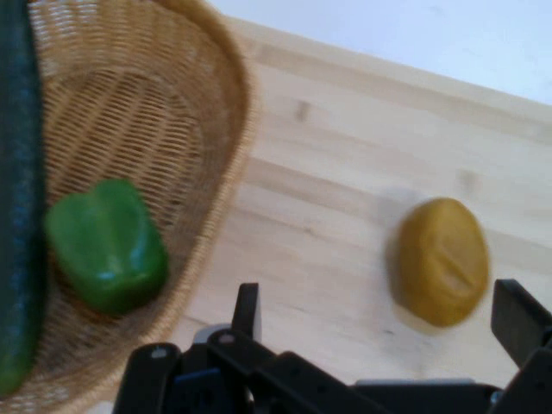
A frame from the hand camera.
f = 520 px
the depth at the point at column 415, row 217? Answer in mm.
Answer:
377
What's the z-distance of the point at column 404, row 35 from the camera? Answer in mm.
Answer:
507
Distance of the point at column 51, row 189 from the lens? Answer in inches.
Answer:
16.5
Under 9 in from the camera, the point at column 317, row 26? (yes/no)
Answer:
No
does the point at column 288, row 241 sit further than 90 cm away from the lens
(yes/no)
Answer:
No
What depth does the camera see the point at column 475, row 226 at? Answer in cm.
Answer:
36.5
